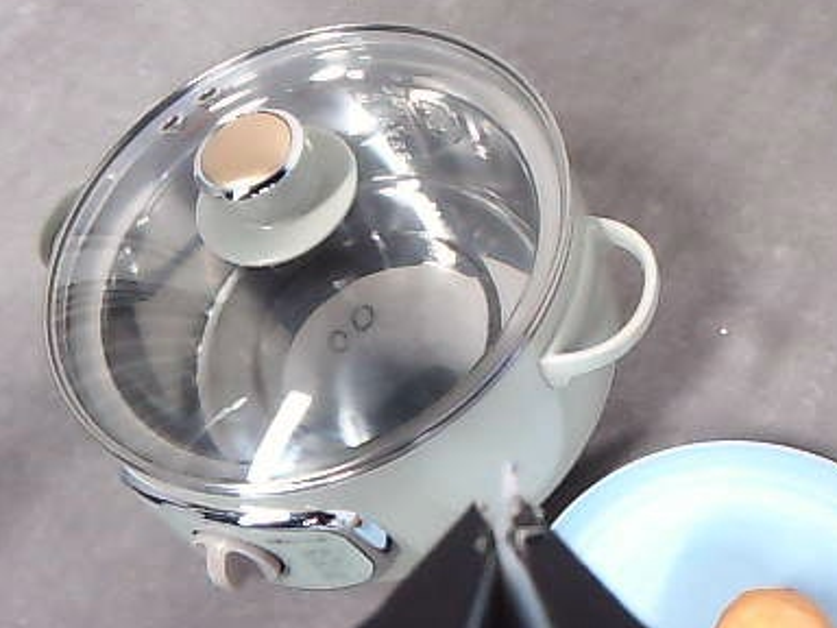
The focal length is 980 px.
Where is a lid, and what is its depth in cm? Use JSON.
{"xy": [282, 245], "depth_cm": 39.4}
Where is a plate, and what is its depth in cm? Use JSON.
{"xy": [694, 524], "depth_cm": 45.7}
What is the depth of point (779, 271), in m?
0.520
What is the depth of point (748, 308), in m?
0.514
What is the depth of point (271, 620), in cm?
49.0
